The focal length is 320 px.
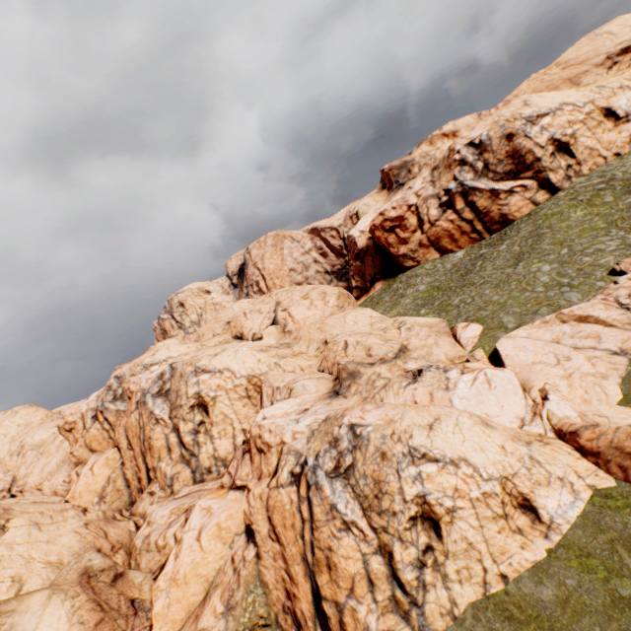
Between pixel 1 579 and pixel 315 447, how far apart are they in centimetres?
1887

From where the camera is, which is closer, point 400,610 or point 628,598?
point 628,598

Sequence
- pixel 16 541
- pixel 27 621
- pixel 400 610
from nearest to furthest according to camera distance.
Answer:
pixel 400 610 → pixel 27 621 → pixel 16 541

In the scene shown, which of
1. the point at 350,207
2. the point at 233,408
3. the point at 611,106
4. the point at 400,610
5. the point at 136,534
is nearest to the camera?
the point at 400,610

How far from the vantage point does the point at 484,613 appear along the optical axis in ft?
40.5

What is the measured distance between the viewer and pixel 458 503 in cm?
1352

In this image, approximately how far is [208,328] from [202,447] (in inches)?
1253

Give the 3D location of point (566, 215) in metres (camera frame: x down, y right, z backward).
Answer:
(-11.07, 27.76, -34.91)

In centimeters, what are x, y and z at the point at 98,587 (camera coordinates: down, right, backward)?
(1554, -1244, -1805)

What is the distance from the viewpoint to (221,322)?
2349 inches

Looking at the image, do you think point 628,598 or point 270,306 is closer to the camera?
point 628,598

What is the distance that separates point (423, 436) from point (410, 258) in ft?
134

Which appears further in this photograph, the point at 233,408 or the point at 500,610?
the point at 233,408

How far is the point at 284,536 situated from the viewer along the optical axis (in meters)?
16.7

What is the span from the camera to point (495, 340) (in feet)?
84.2

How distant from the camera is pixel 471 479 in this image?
13977 mm

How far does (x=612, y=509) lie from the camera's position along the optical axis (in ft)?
42.7

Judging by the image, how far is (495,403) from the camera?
61.8ft

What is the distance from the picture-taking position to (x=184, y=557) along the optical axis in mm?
20188

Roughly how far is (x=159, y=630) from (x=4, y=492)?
4647 centimetres

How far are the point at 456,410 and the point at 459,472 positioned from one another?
3702 mm

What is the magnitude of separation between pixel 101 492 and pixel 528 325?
48.5 m

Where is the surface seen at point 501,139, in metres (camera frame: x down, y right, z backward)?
(-23.88, 25.22, -42.81)
